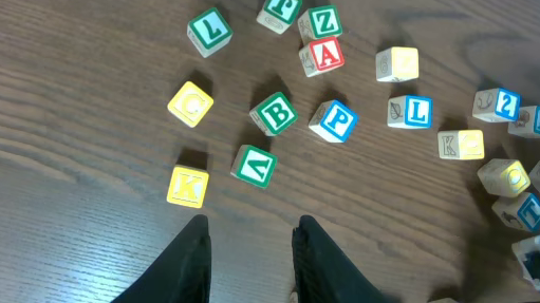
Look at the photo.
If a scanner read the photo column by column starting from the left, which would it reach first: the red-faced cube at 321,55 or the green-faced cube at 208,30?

The green-faced cube

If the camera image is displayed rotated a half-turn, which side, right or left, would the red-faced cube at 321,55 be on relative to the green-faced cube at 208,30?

Left

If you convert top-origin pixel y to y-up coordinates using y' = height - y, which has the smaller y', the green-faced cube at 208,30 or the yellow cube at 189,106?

The yellow cube

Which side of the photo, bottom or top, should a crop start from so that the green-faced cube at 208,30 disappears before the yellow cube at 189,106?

Top

